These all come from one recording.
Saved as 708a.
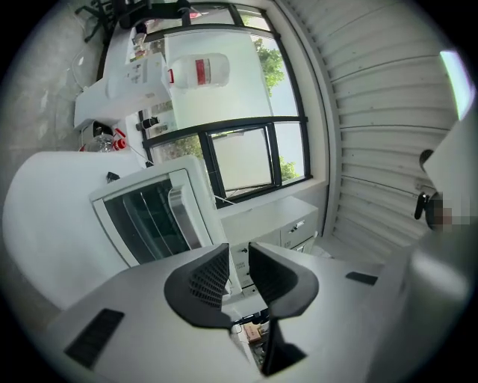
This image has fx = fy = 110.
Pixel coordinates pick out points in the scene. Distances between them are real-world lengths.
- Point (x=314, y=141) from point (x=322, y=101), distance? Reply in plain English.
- The vector from point (x=314, y=141) to point (x=322, y=101) has a length of 62cm.
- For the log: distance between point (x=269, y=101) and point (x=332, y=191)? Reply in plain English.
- As the crow flies, point (x=269, y=101) to point (x=332, y=191) is 168cm.
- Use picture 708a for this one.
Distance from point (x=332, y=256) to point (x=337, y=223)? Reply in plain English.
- Measured in 3D, the distance from point (x=337, y=223) to point (x=332, y=256) is 63cm.
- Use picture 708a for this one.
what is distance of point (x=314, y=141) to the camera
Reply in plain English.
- From where the picture was taken, point (x=314, y=141) is about 150cm away.
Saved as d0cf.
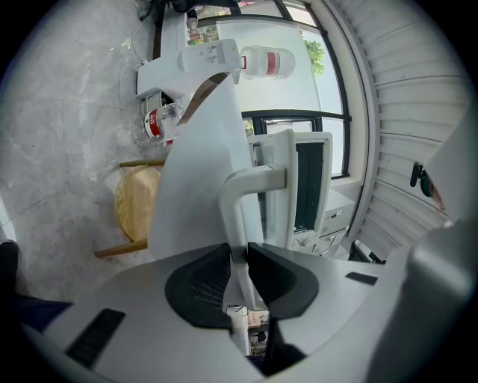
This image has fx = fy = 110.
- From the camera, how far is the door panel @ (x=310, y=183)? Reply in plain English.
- The range from the camera to the door panel @ (x=310, y=183) is 36cm.
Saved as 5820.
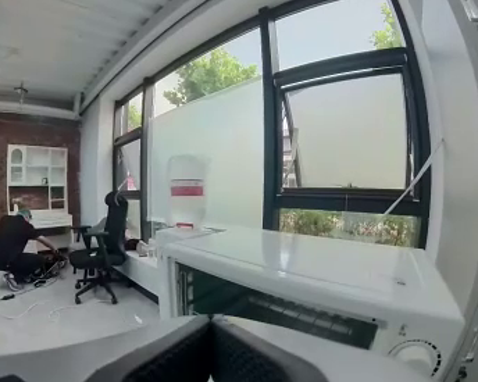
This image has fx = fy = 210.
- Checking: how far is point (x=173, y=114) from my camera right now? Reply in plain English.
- In this image, the depth of point (x=173, y=114) is roughly 227cm.
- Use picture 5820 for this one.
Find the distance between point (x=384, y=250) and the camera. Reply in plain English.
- From where the picture was taken, point (x=384, y=250) is about 33cm away.
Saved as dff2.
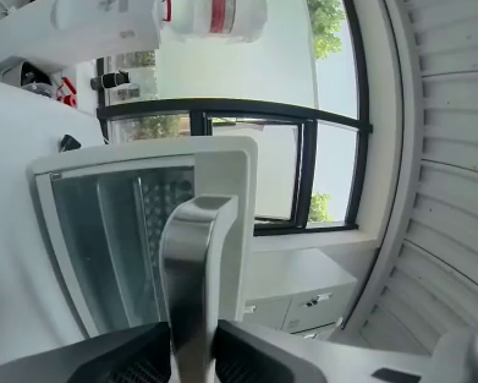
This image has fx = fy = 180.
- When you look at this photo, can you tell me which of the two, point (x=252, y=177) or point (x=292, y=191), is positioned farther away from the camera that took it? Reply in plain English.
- Of point (x=252, y=177) and point (x=292, y=191), the one with the larger depth is point (x=292, y=191).
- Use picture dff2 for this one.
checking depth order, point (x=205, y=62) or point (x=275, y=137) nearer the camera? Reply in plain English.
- Comparing point (x=205, y=62) with point (x=275, y=137), the nearer to the camera is point (x=205, y=62).
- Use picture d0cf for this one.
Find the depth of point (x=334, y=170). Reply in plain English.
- The camera depth at point (x=334, y=170) is 156cm.
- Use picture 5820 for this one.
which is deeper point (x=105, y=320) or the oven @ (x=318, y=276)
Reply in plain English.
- As for point (x=105, y=320) and the oven @ (x=318, y=276), the farther away is point (x=105, y=320).
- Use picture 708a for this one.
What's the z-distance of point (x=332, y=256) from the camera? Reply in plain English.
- From the look of it, point (x=332, y=256) is 155cm from the camera.
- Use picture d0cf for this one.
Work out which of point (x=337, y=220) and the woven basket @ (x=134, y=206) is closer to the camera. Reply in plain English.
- Of point (x=337, y=220) and the woven basket @ (x=134, y=206), the one in front from the camera's view is the woven basket @ (x=134, y=206).
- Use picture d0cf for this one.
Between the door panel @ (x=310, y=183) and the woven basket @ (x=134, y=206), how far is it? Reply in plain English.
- Straight-line distance, the woven basket @ (x=134, y=206) to the door panel @ (x=310, y=183): 70cm.
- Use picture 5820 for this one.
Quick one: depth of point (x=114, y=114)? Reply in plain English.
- Point (x=114, y=114) has a depth from the camera of 300cm.
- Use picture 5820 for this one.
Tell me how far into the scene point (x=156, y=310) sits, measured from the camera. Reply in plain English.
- Point (x=156, y=310) appears at a camera distance of 175cm.
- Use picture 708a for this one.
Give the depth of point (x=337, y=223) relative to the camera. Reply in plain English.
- The range from the camera to point (x=337, y=223) is 171cm.
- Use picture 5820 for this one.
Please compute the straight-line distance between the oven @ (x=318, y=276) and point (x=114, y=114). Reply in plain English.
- The 3D distance between the oven @ (x=318, y=276) and point (x=114, y=114) comes to 374cm.
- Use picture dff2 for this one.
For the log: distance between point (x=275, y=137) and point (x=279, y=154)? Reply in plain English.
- In the real scene, point (x=275, y=137) and point (x=279, y=154) are separated by 14cm, point to point.
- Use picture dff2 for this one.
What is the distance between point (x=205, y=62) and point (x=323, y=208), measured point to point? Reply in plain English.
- Measured in 3D, the distance from point (x=205, y=62) to point (x=323, y=208) is 156cm.
